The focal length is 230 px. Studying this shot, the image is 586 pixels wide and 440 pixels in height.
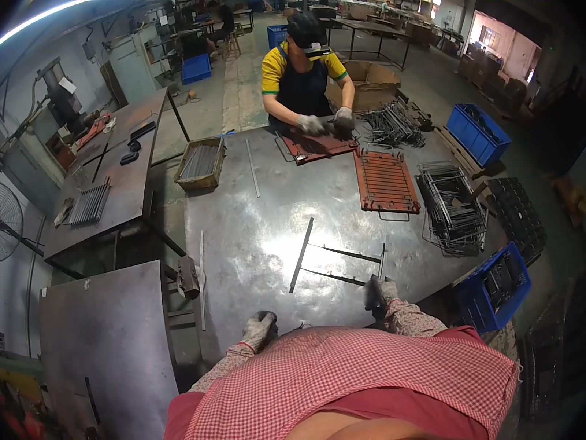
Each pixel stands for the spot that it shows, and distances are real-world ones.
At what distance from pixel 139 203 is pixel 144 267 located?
314 millimetres

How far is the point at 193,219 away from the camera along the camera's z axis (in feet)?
2.60

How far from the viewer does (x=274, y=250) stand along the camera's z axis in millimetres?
722

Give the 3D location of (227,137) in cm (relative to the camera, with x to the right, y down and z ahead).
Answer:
(-31.7, -40.3, 101.7)

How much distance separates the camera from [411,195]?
32.32 inches

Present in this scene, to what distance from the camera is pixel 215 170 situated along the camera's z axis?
841 millimetres

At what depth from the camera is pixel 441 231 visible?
2.398ft

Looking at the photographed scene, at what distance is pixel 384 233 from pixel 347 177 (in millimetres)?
271

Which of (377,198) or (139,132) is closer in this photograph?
(377,198)

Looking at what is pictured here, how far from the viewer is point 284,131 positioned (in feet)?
3.31

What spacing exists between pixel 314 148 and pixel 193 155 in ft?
1.75

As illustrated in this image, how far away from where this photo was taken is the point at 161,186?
1822 millimetres

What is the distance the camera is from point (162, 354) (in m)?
0.43

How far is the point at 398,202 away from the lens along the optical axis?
799 mm

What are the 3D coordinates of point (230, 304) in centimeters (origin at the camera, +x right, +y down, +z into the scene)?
(-19.1, 25.9, 63.6)

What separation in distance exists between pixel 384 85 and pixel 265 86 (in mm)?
1232

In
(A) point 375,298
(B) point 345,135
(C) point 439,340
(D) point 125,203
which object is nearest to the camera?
(C) point 439,340

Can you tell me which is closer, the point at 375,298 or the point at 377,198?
the point at 375,298

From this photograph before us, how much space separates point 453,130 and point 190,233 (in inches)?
103.28

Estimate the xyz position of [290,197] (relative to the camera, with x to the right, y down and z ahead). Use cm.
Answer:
(-0.8, -8.2, 83.6)

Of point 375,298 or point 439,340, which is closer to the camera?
point 439,340

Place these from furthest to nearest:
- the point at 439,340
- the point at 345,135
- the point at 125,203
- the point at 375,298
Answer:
the point at 345,135
the point at 125,203
the point at 375,298
the point at 439,340

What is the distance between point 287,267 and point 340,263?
171mm
